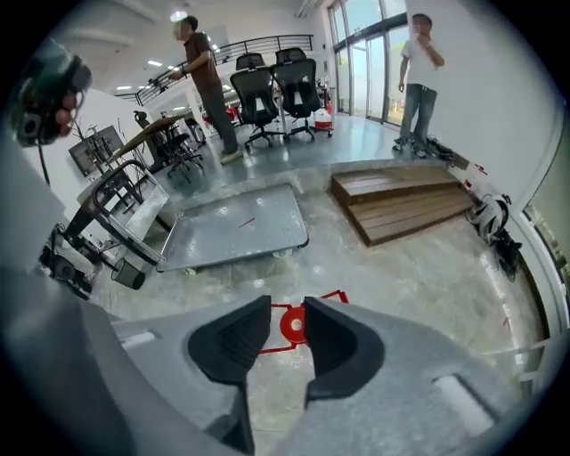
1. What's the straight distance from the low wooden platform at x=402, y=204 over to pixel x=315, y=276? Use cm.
about 94.2cm
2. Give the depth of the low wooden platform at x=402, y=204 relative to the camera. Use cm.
about 90.8cm
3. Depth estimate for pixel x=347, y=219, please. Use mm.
about 1015mm
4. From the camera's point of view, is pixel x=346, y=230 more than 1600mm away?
no
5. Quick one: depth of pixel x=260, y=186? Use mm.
about 1121mm
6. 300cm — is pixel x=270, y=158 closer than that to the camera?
yes
